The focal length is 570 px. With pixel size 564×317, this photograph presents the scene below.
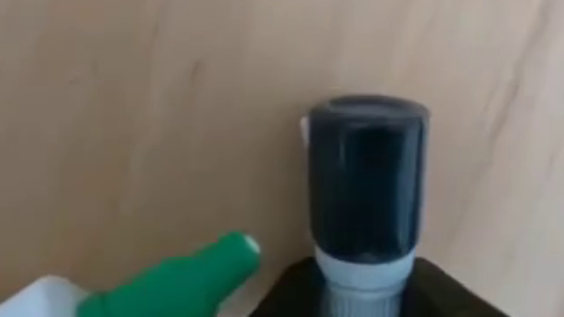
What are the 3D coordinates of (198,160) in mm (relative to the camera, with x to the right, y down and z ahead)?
(-13, 0, 89)

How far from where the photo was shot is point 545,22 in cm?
10.3

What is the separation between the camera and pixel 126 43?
0.082 metres

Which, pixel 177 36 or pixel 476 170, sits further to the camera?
pixel 476 170

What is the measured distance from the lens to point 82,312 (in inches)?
2.79

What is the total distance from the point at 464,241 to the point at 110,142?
6.7cm

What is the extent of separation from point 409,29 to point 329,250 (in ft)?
0.128

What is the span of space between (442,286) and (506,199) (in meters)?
0.031

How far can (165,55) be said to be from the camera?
84 mm

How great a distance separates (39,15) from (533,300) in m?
0.106

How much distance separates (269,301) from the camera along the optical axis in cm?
8.2

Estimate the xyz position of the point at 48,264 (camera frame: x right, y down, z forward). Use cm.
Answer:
(-3.4, 1.6, 8.5)

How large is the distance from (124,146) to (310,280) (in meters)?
0.035

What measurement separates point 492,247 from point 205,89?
6.4 centimetres

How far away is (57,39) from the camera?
0.260 feet

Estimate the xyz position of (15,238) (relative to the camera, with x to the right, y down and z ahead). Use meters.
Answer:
(-0.038, 0.012, 0.082)

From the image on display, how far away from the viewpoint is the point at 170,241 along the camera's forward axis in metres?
0.090

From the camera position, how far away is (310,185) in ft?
0.296

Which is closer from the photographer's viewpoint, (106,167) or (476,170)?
(106,167)

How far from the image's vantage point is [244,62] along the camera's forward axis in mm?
88
